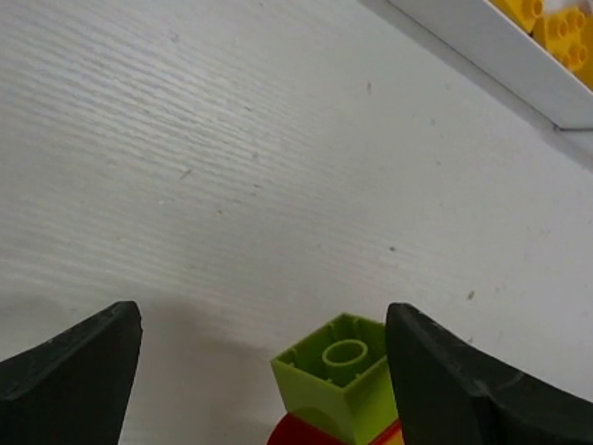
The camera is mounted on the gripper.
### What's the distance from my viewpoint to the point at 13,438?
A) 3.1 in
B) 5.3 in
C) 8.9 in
A

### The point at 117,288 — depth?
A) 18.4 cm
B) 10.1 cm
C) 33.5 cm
A

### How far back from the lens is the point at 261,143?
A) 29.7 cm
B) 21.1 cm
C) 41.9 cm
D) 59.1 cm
B

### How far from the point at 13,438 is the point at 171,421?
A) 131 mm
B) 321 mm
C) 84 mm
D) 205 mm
A

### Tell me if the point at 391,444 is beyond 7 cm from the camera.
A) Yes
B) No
A

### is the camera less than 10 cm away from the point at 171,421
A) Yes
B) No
B

